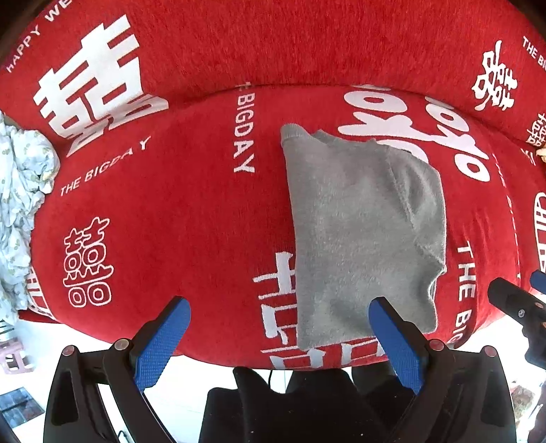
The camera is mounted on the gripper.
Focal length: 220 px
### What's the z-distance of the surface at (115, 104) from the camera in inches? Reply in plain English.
12.7 inches from the camera.

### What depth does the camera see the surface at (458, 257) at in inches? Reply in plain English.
The depth is 10.3 inches.

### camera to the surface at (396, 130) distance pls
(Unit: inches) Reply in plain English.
Estimated at 13.0 inches.

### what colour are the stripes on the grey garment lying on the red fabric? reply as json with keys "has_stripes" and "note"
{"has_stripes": false, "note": "the grey garment is plain, with no stripes"}

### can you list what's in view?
there's a grey garment on a red fabric with white lettering and drawings, a pale patterned cloth at the left, and black gripper parts with blue tips.

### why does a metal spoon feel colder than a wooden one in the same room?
metal conducts heat away from your hand faster than wood does, so it feels colder even at the same temperature.

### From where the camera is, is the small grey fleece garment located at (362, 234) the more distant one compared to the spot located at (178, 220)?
Nope

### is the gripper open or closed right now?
it's open

